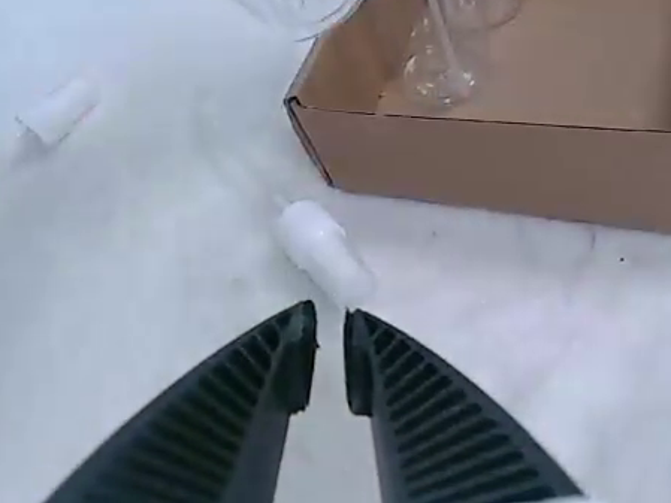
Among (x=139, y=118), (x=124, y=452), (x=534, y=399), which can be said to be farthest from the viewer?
(x=139, y=118)

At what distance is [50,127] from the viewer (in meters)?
0.347

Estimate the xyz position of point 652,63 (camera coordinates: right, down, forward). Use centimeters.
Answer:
(12.2, -7.3, 25.5)

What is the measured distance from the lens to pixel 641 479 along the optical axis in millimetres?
186

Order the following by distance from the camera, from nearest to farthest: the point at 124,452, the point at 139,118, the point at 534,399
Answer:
the point at 124,452, the point at 534,399, the point at 139,118

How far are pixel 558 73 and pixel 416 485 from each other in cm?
22.0

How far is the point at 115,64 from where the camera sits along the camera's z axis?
36.3 cm

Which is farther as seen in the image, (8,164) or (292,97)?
(8,164)

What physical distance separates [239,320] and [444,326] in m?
0.077

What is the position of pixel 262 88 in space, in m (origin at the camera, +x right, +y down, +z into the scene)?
(-0.035, -0.077, 0.319)

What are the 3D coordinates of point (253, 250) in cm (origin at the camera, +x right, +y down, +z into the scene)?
(-3.3, -0.1, 27.0)

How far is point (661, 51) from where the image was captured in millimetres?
257

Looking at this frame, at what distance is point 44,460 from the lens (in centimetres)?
24.9

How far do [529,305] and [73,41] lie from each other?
304 millimetres

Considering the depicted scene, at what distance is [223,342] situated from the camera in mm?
251

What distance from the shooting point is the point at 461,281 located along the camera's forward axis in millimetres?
235

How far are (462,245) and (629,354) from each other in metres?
0.067

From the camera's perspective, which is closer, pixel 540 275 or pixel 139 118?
pixel 540 275

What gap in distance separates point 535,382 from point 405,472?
0.129 m

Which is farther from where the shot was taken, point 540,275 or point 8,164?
point 8,164

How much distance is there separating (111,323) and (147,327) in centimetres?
1.7

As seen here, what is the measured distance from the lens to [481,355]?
0.218m

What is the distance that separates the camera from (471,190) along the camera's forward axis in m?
0.236
